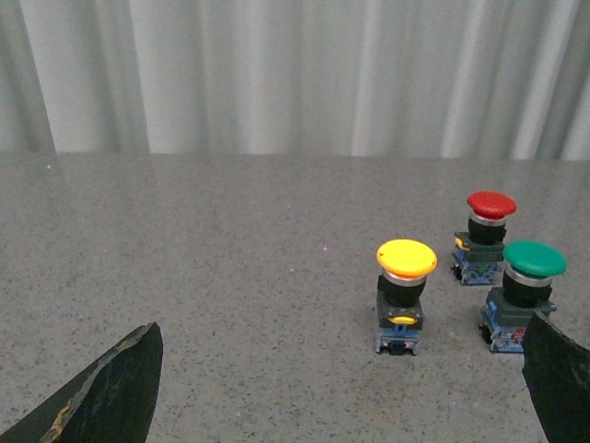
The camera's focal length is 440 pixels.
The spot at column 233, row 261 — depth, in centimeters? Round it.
41
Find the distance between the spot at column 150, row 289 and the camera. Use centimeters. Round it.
37
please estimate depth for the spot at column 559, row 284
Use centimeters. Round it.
38
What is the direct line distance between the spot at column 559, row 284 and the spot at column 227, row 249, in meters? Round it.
0.31
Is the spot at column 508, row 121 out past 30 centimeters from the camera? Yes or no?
yes
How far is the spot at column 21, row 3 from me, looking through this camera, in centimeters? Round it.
59
